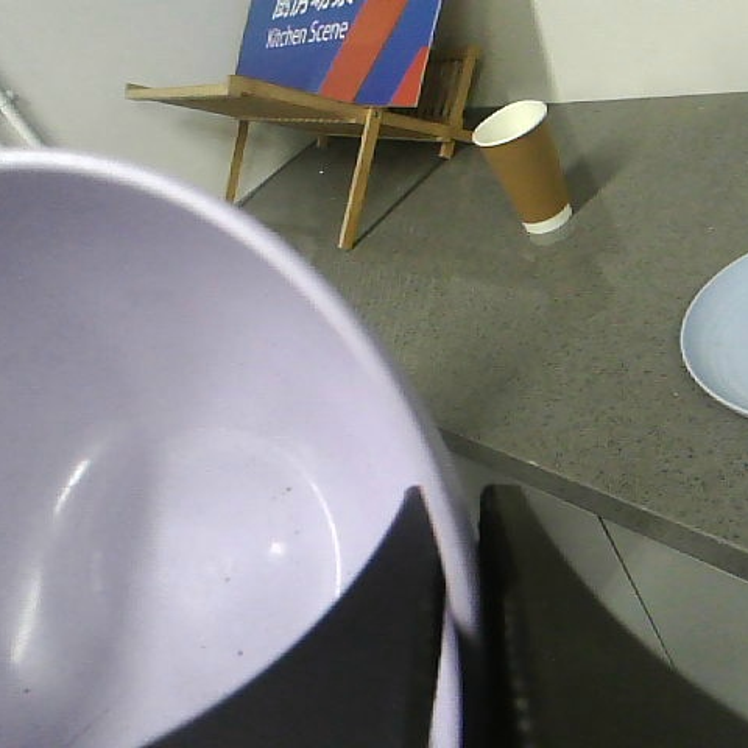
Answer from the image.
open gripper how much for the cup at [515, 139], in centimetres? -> 7.1 centimetres
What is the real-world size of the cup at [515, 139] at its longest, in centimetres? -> 14.8 centimetres
